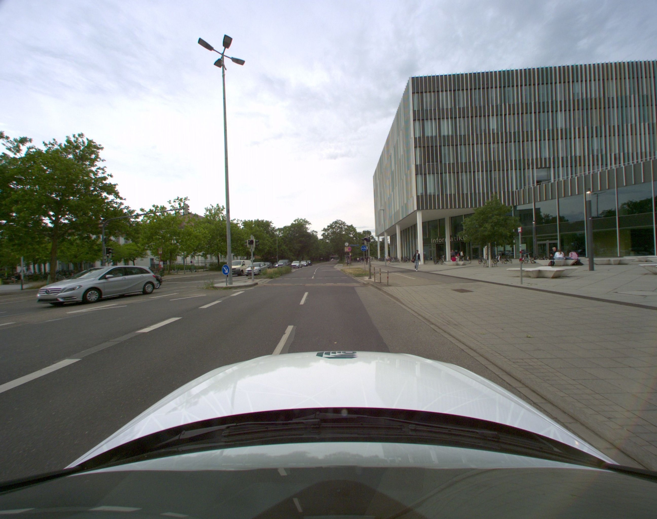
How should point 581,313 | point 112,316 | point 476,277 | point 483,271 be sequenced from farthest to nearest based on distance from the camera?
point 483,271
point 476,277
point 112,316
point 581,313

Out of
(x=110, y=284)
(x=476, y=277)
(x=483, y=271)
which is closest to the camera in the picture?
(x=110, y=284)

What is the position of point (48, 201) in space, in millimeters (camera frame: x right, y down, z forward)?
(-19782, -3855, 17085)

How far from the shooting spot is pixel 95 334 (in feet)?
17.8

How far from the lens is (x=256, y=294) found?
11.7 meters

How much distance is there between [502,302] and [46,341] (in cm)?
1100

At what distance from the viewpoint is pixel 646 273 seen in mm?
10720

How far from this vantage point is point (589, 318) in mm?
5071

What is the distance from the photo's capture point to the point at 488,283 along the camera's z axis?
10971 mm

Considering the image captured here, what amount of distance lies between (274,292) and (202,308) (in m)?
4.13

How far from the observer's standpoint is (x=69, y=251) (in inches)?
965

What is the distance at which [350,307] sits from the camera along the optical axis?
794 cm

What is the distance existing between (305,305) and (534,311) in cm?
632

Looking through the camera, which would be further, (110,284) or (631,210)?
(631,210)

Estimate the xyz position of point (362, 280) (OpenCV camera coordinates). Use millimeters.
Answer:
(2094, 1597, 17360)

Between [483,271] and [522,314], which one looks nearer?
[522,314]

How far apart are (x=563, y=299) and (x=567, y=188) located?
3519cm

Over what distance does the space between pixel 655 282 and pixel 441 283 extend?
6.85 m

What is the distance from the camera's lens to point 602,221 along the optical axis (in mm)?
28773

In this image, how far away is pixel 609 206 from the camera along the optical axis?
28.2 metres

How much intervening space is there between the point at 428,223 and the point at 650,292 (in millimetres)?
43852

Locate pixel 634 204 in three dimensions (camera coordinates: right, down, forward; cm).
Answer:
(3272, -576, 2671)

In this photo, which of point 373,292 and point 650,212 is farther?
point 650,212
